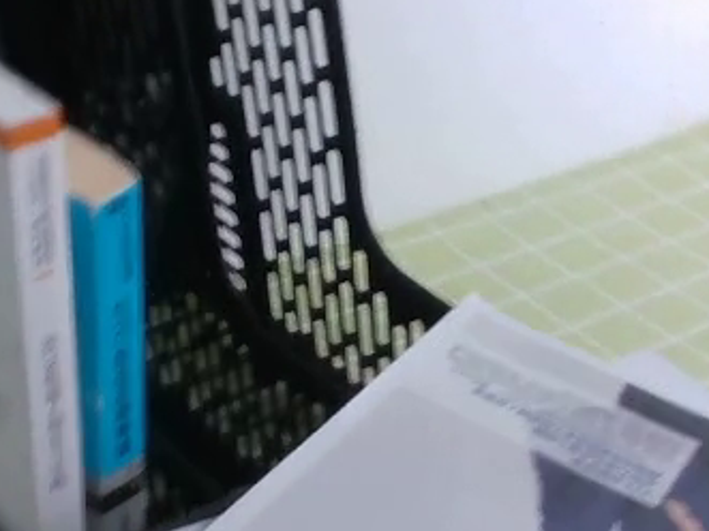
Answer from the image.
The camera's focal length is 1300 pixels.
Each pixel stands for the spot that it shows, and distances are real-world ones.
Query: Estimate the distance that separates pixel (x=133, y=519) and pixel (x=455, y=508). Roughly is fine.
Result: roughly 11 centimetres
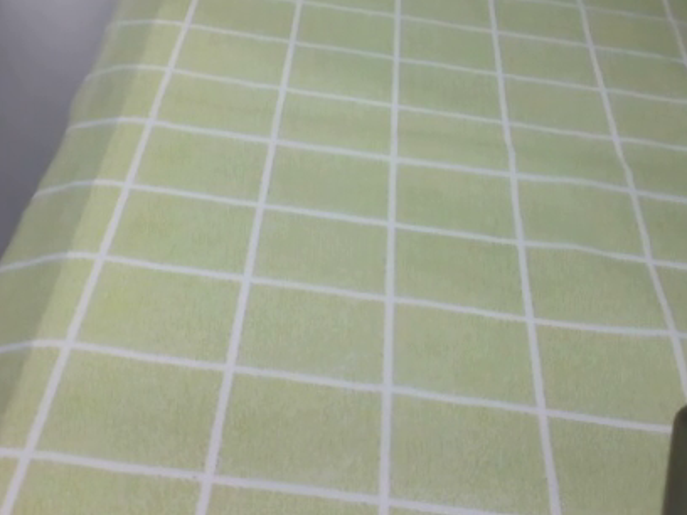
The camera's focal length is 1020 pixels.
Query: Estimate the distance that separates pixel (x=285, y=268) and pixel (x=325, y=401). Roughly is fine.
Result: roughly 6 centimetres
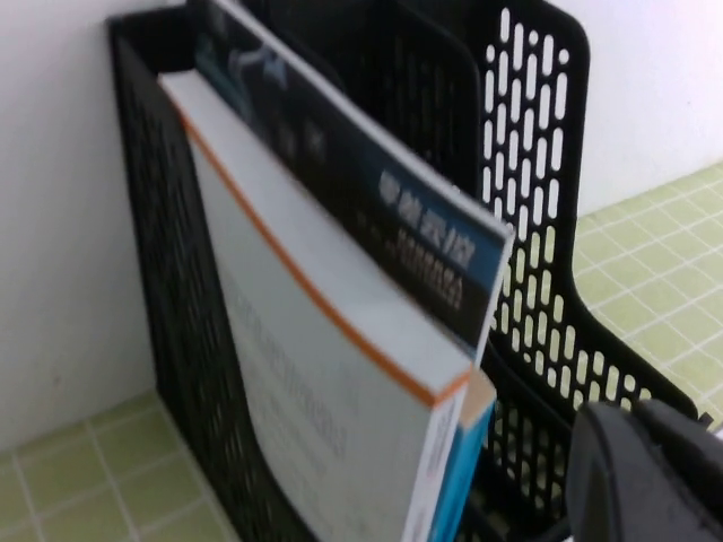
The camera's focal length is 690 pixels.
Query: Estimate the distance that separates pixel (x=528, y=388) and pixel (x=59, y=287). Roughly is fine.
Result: roughly 32 centimetres
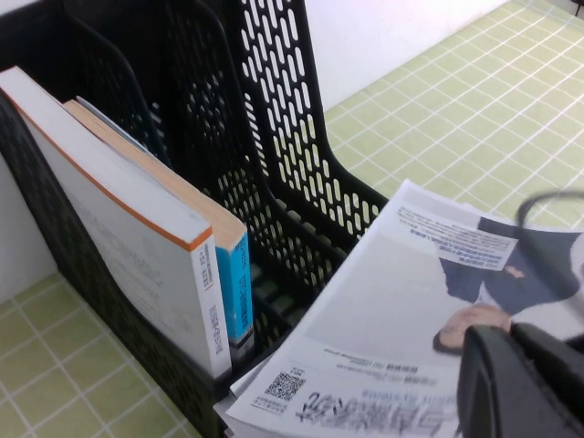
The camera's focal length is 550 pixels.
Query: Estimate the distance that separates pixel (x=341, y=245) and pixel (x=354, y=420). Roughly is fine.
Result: roughly 24 centimetres
